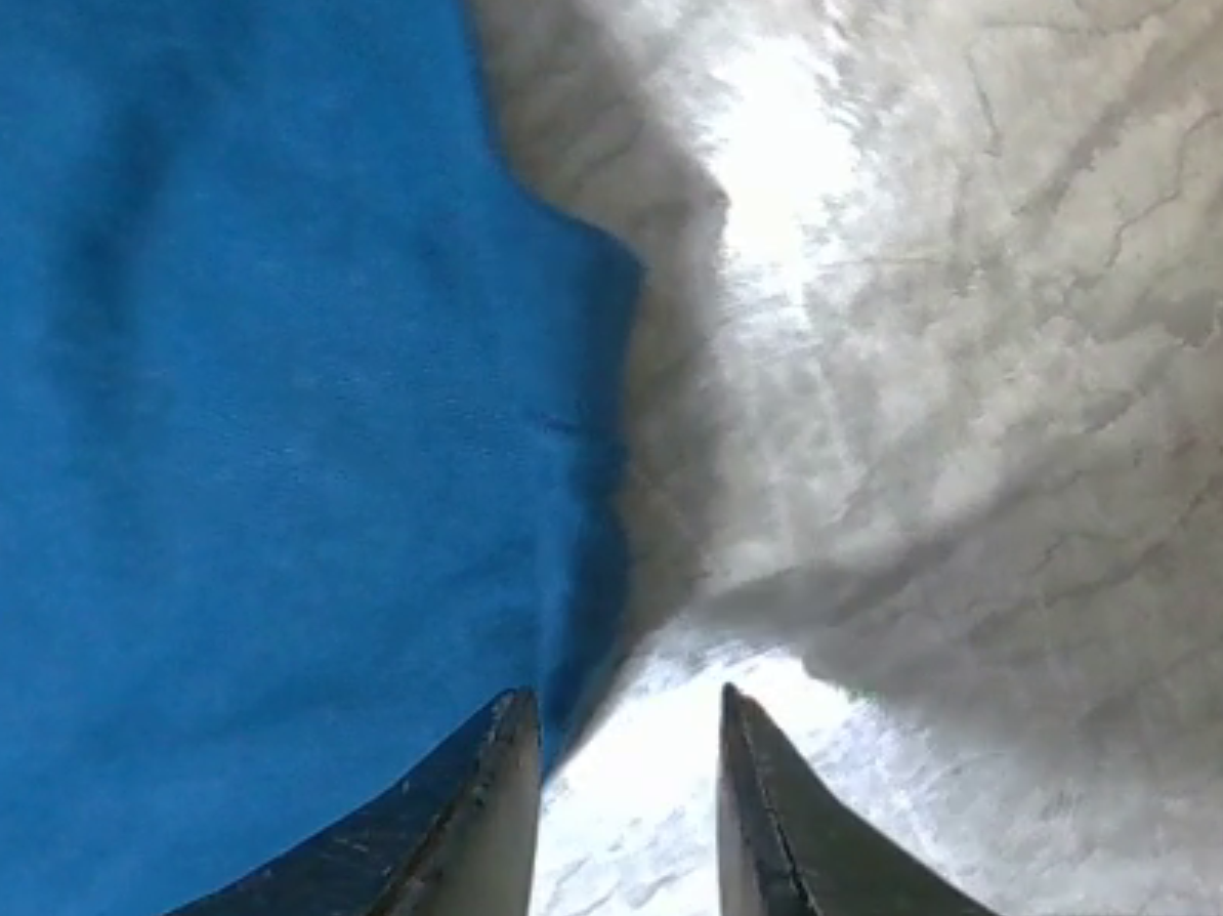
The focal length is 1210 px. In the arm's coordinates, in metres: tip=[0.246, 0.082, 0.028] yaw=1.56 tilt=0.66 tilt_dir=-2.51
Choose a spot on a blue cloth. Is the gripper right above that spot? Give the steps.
Blue cloth: pixel (139, 382)
Going straight down, the gripper lands at: (688, 664)
Error right in the image ≈ -0.090 m
Error up in the image ≈ 0.033 m
Image right, in the arm's axes = (cos(yaw), sin(yaw)) = (cos(1.56), sin(1.56)) = (0.011, 1.000)
Image up, in the arm's axes = (-sin(yaw), cos(yaw)) = (-1.000, 0.011)
Move = error right * image right + error up * image up = -0.090 * (0.011, 1.000) + 0.033 * (-1.000, 0.011) = (-0.034, -0.090) m
New position = tip + move = (0.246, 0.082) + (-0.034, -0.090) = (0.212, -0.008) m
Distance to move = sqrt((-0.034)^2 + (-0.090)^2) = 0.096 m
Lined up (within 0.02 m)? 0.096 >= 0.02, so no
